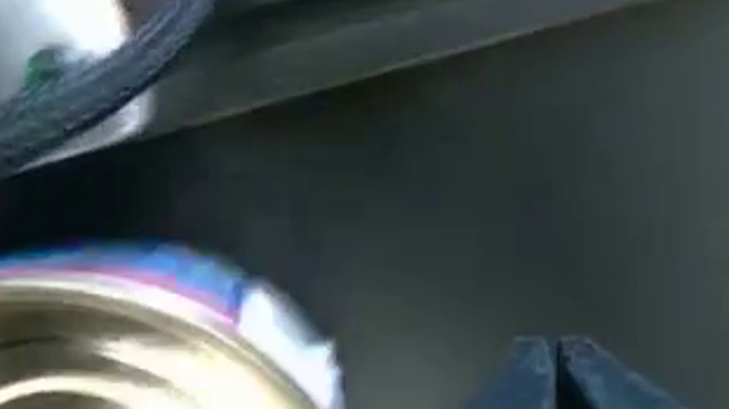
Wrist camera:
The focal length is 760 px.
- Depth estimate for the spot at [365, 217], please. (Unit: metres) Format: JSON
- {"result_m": 0.141}
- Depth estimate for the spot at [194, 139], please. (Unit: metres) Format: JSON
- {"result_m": 0.135}
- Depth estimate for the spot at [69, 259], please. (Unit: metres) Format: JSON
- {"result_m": 0.122}
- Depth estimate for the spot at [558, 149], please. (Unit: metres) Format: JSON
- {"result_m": 0.140}
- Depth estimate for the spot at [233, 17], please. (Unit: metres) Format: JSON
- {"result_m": 0.121}
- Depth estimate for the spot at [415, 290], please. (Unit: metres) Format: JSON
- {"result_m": 0.143}
